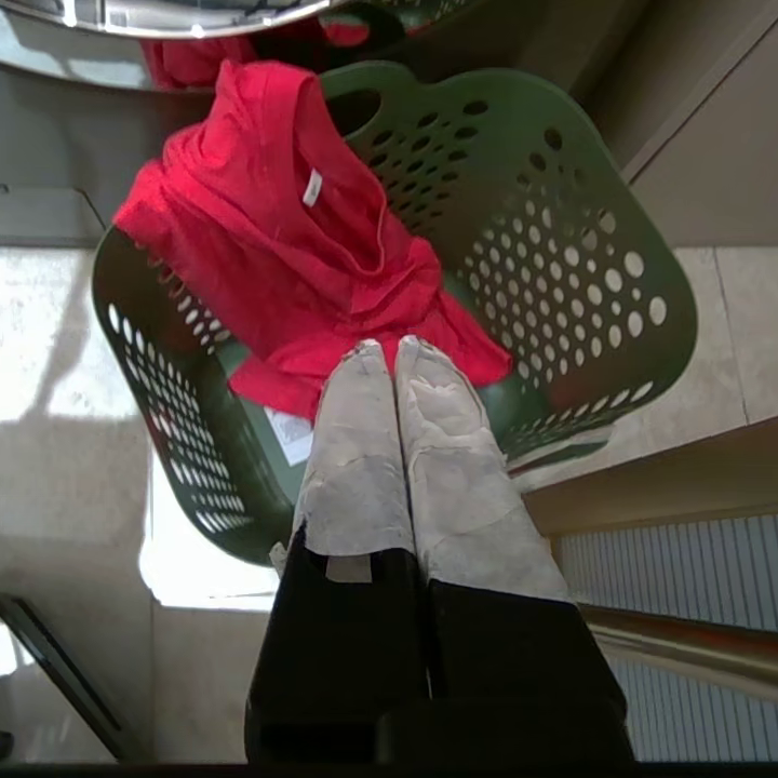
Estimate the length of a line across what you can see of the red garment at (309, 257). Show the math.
True size ≈ 17.3 cm
Edges: (220, 319), (387, 204)
Apparent size = √((387 − 220)² + (319 − 204)²) = 203 px
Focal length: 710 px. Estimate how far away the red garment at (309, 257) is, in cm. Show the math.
Depth = focal length × true size / apparent size = 710 × 17.3 / 203 = 60.5 cm
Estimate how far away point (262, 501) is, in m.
0.741
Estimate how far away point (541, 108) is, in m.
0.541
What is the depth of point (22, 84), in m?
0.517
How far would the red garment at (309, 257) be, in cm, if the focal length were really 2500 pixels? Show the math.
Depth = focal length × true size / apparent size = 2500 × 17.3 / 203 = 213.1 cm
